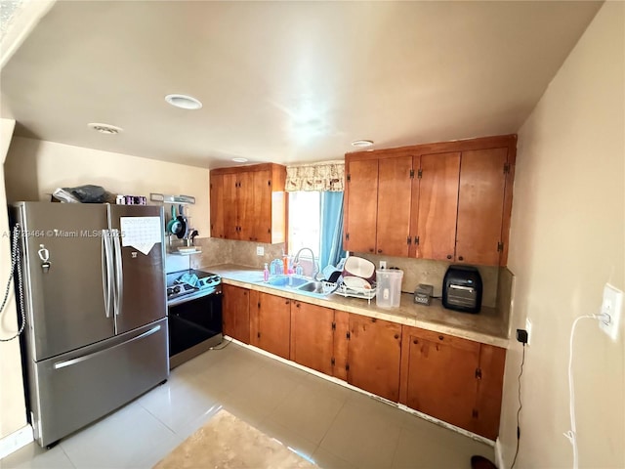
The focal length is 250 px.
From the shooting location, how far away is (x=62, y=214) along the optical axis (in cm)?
168

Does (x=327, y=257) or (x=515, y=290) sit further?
(x=327, y=257)

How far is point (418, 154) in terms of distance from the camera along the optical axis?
2123mm

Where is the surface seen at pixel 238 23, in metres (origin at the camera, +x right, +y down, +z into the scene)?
(-0.23, -0.65, 0.77)

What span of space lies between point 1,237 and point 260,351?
2331 millimetres

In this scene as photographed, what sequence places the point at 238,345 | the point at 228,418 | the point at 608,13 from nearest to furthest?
1. the point at 608,13
2. the point at 228,418
3. the point at 238,345

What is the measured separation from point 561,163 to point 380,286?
1479mm

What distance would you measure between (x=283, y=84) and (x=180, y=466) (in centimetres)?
156

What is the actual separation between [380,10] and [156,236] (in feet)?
7.59

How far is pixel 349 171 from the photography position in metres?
2.45

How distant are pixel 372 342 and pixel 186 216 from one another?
2.62m

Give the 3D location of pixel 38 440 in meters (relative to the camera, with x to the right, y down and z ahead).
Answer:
(-1.92, 1.44, 1.73)

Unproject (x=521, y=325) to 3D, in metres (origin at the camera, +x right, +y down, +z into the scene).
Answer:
(1.15, 0.50, 1.35)

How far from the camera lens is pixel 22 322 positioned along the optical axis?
1.70m

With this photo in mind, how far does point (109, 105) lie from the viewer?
139 centimetres

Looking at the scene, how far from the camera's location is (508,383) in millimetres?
1586

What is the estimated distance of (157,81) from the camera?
1.12 m

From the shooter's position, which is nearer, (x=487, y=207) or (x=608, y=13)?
(x=608, y=13)

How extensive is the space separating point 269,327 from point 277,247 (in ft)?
3.51

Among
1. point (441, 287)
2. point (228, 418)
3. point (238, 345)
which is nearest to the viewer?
point (228, 418)

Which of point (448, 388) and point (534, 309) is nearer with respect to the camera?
point (534, 309)

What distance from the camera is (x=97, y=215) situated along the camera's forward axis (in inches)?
72.2

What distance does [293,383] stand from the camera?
2.39 m
